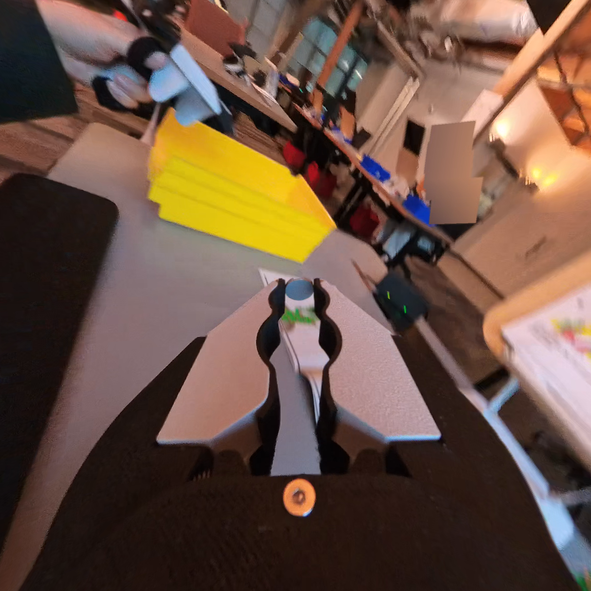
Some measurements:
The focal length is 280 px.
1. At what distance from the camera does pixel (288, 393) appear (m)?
I'd say 0.309 m.
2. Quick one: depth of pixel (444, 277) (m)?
Roughly 4.782 m from the viewpoint.
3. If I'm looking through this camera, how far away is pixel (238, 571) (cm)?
It's roughly 4.1 cm from the lens.
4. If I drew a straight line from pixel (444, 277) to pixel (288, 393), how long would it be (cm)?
That's roughly 521.4 cm.
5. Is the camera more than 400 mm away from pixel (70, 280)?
No
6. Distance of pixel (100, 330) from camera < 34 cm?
Yes
